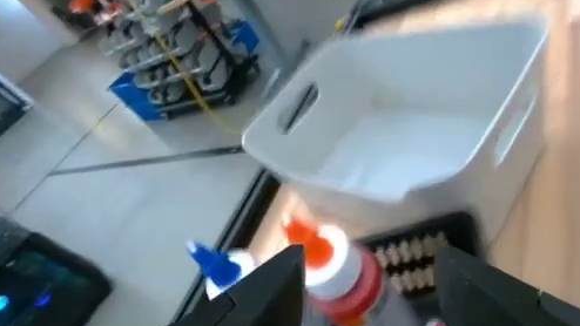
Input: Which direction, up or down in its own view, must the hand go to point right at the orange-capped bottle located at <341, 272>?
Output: down
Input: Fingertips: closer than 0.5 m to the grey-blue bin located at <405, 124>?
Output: yes
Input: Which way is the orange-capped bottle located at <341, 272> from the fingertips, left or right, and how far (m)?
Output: 0.009 m to the left
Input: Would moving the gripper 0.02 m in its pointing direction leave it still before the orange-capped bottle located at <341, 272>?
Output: yes
